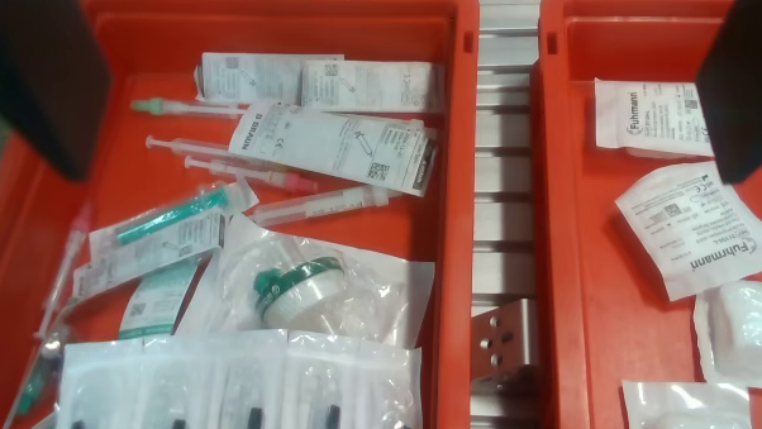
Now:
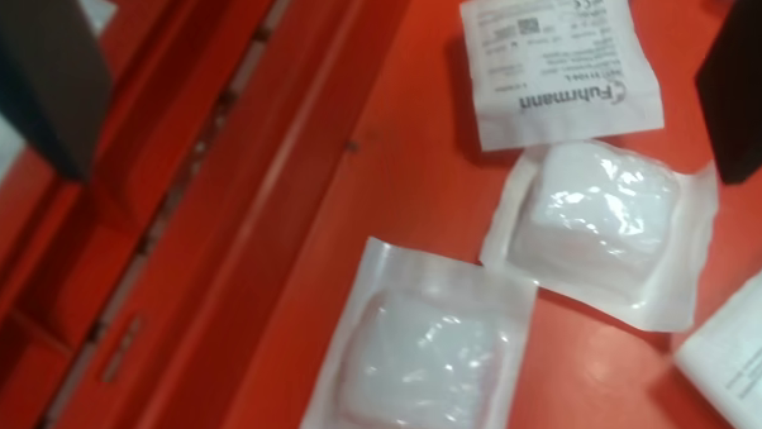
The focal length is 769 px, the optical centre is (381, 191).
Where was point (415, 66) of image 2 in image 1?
[590, 248]
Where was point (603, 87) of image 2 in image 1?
[740, 244]
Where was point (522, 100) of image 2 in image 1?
[692, 263]
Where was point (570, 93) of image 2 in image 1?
[721, 252]
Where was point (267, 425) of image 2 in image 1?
out of view
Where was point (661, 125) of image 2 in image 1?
out of view
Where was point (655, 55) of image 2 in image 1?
[744, 205]
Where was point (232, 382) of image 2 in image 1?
out of view
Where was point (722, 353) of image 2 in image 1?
out of view
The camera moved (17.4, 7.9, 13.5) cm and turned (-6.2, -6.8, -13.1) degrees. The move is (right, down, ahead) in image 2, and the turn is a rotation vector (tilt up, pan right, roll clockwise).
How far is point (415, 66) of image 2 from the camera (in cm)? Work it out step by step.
Same point in image 1: (590, 248)
Lens distortion: small
Without the rotation = (590, 248) rotated by (6.2, 6.8, 13.1) degrees = (680, 224)
Shift in x = 680 - 415 = 265 px
Pixels from centre = 680 - 381 = 299 px
Depth = (focal length · move right - pixels from centre · move ahead) / shift = (769 · 17.4 - 299 · 13.5) / 265 = (13380.6 - 4036.5) / 265 = 9344.1 / 265 = 35.3 cm
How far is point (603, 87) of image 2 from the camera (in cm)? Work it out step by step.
Same point in image 1: (740, 244)
Lens distortion: small
Without the rotation = (740, 244) rotated by (6.2, 6.8, 13.1) degrees = (841, 257)
Shift in x = 841 - 603 = 238 px
Pixels from centre = 841 - 381 = 460 px
Depth = (focal length · move right - pixels from centre · move ahead) / shift = (769 · 17.4 - 460 · 13.5) / 238 = (13380.6 - 6210) / 238 = 7170.6 / 238 = 30.1 cm
